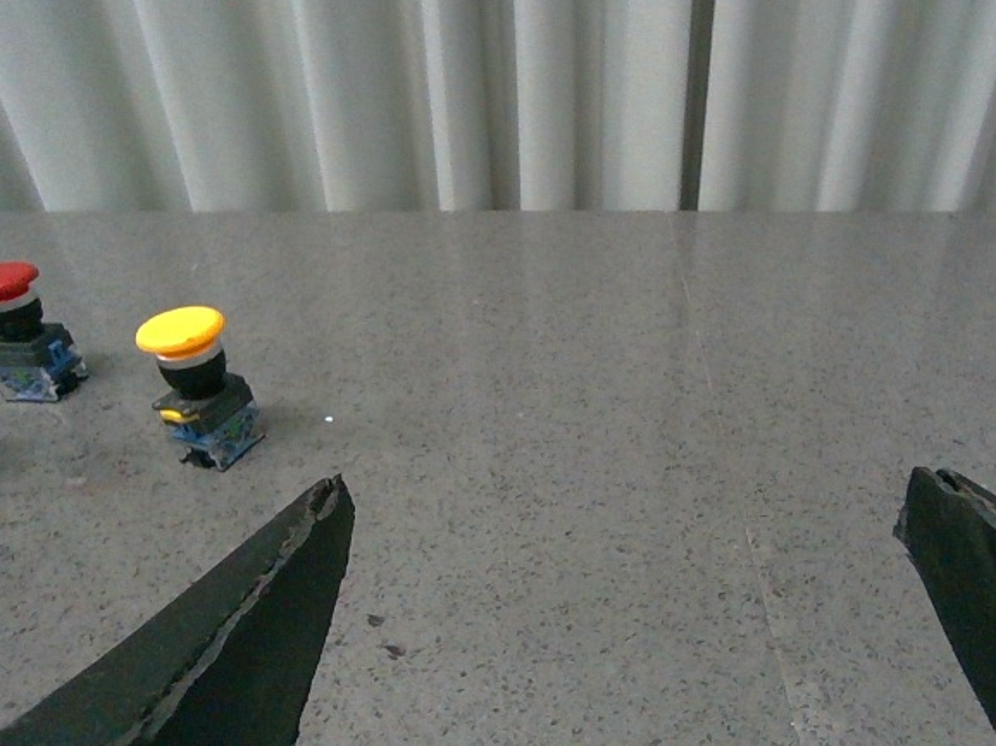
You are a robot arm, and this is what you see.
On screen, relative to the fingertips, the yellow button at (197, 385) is higher.
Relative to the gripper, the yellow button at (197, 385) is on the left.
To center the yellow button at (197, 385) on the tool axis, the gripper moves 7 inches left and 4 inches down.
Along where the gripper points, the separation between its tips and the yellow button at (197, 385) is 8 inches.
